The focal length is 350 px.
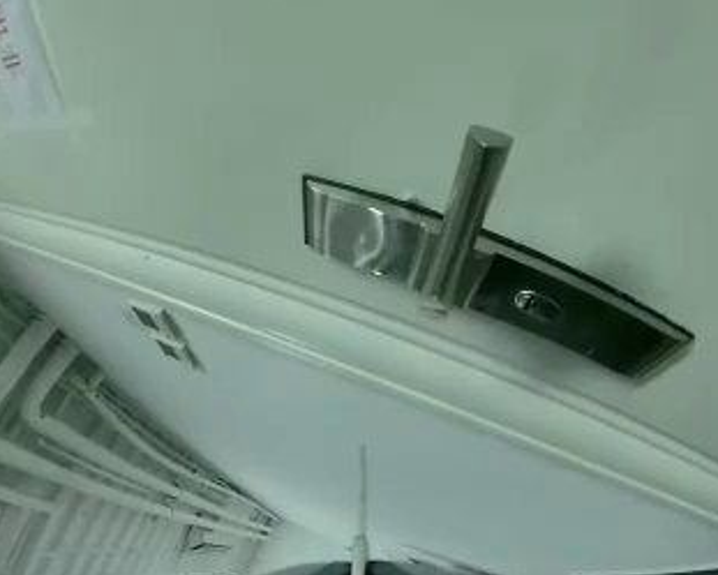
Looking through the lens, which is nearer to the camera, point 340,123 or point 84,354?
point 340,123

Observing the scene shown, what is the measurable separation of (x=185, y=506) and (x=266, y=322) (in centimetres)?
330.2

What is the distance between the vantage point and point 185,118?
11.45 inches

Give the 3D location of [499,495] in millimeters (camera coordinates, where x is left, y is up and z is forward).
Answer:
(-308, -426, 615)

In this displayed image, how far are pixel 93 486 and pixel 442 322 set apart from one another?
2122 millimetres

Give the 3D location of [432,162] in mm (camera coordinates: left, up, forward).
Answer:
(-50, 87, 244)

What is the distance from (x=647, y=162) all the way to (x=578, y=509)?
0.639 m

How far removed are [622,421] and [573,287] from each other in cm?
20.8

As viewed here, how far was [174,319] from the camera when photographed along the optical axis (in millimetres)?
616

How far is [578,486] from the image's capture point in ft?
1.471

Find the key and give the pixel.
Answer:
(361, 529)

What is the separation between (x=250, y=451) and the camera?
4.212 ft

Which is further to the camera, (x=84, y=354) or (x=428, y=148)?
(x=84, y=354)

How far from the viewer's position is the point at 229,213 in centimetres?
35.2

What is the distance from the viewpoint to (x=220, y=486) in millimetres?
2876

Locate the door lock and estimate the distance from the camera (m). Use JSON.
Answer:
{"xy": [511, 289], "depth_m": 0.266}

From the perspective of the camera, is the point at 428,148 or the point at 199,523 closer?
the point at 428,148

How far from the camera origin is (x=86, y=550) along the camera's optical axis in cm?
161.5

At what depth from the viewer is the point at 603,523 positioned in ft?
1.651
